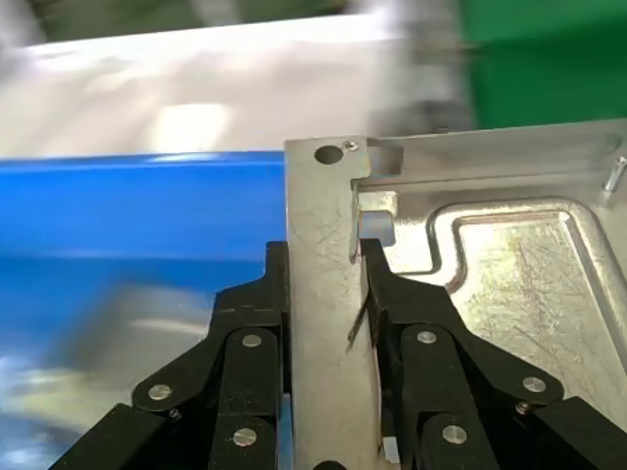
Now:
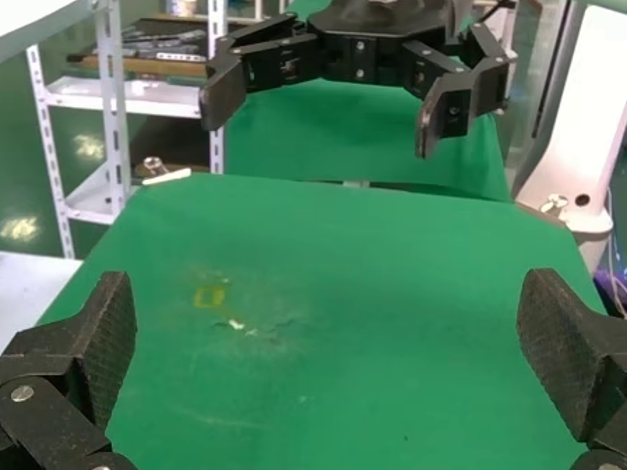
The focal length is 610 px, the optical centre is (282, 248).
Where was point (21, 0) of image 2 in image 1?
[358, 67]
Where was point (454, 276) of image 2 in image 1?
out of view
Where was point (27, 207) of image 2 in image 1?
hidden
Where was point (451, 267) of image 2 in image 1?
out of view
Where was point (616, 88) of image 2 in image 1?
out of view
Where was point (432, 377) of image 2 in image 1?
out of view
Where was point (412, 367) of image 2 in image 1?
out of view
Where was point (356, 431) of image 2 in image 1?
out of view
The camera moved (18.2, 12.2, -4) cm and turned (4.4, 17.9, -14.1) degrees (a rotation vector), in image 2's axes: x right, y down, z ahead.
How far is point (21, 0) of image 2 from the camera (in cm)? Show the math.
In image 1: (358, 67)
Lens distortion: small
Corrected for the turn = (358, 67) rotated by (-4.4, -17.9, 14.1) degrees = (204, 117)
Parallax in x = 204 - 21 = 183 px
Pixels from centre = 204 - 282 = -78 px
Depth = (focal length * move right - pixels from centre * move ahead) / parallax = (610 * 18.2 - (-78) * (-4)) / 183 = (11102 - 312) / 183 = 10790 / 183 = 59.0 cm
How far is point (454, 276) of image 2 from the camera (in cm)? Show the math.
In image 1: out of view, so can't triangulate
Estimated depth ≈ 72.2 cm
